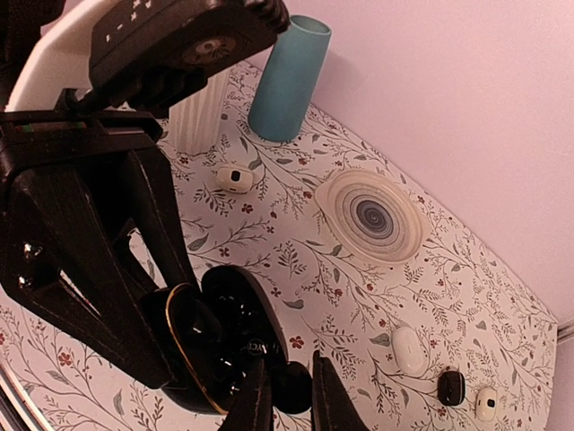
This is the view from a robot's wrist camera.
[request] Relative to the camera, is point x=247, y=262 farther off than point x=466, y=219?
(A) Yes (B) No
[reply] (B)
[request] Relative to the camera, is point x=118, y=72 farther off than point x=120, y=361?
(A) Yes (B) No
[reply] (B)
[request] Relative to the camera, is point x=522, y=239 farther off than point x=163, y=229?
(A) Yes (B) No
[reply] (A)
[request] Range to point x=346, y=411?
(A) 3.5 centimeters (B) 6.2 centimeters (C) 11.1 centimeters
[reply] (B)
[request] Point x=247, y=262 from point x=120, y=361, distance?
(A) 30.2 centimeters (B) 21.5 centimeters
[reply] (A)
